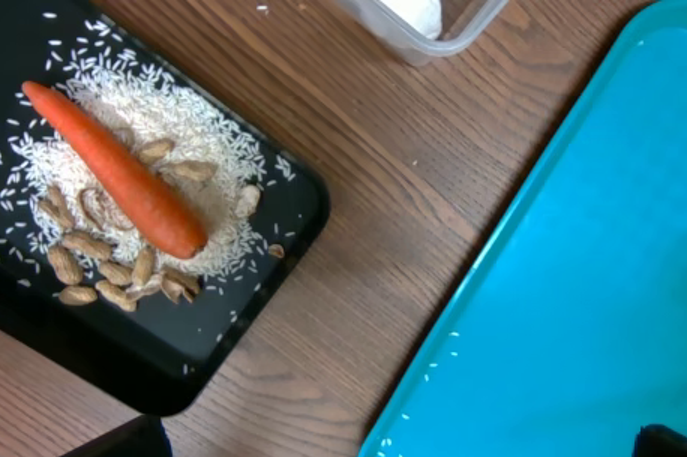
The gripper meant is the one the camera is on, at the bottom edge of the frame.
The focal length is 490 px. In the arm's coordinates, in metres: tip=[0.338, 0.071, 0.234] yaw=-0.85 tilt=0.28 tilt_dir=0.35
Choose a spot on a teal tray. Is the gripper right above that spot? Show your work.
Teal tray: at (615, 328)
Where the gripper would land: (366, 251)
Offset right in the picture ~ 0.180 m
Offset up in the picture ~ -0.057 m
Picture right, in the arm's axes = (cos(yaw), sin(yaw)) = (cos(-0.85), sin(-0.85)) = (0.660, -0.751)
Picture up, in the arm's axes = (-sin(yaw), cos(yaw)) = (0.751, 0.660)
Move = offset right * picture right + offset up * picture up = 0.180 * (0.660, -0.751) + (-0.057) * (0.751, 0.660) = (0.076, -0.173) m
Goal = tip + move = (0.338, 0.071) + (0.076, -0.173) = (0.414, -0.102) m
Length of the move = sqrt(0.076**2 + (-0.173)**2) = 0.189 m
Lined up (within 0.02 m)? 0.189 >= 0.02, so no
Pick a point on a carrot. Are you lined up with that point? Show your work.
Carrot: at (149, 201)
Where the gripper would land: (366, 251)
Offset right in the picture ~ -0.125 m
Offset up in the picture ~ 0.035 m
Picture right, in the arm's axes = (cos(yaw), sin(yaw)) = (cos(-0.85), sin(-0.85)) = (0.660, -0.751)
Picture up, in the arm's axes = (-sin(yaw), cos(yaw)) = (0.751, 0.660)
Move = offset right * picture right + offset up * picture up = -0.125 * (0.660, -0.751) + 0.035 * (0.751, 0.660) = (-0.056, 0.117) m
Goal = tip + move = (0.338, 0.071) + (-0.056, 0.117) = (0.282, 0.188) m
Length of the move = sqrt((-0.056)**2 + 0.117**2) = 0.130 m
Lined up (within 0.02 m)? 0.130 >= 0.02, so no
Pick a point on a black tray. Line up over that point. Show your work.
Black tray: at (149, 354)
Where the gripper would land: (366, 251)
Offset right in the picture ~ -0.148 m
Offset up in the picture ~ -0.070 m
Picture right, in the arm's axes = (cos(yaw), sin(yaw)) = (cos(-0.85), sin(-0.85)) = (0.660, -0.751)
Picture up, in the arm's axes = (-sin(yaw), cos(yaw)) = (0.751, 0.660)
Move = offset right * picture right + offset up * picture up = -0.148 * (0.660, -0.751) + (-0.070) * (0.751, 0.660) = (-0.150, 0.065) m
Goal = tip + move = (0.338, 0.071) + (-0.150, 0.065) = (0.188, 0.136) m
Length of the move = sqrt((-0.150)**2 + 0.065**2) = 0.163 m
Lined up already (within 0.02 m)? 0.163 >= 0.02, so no
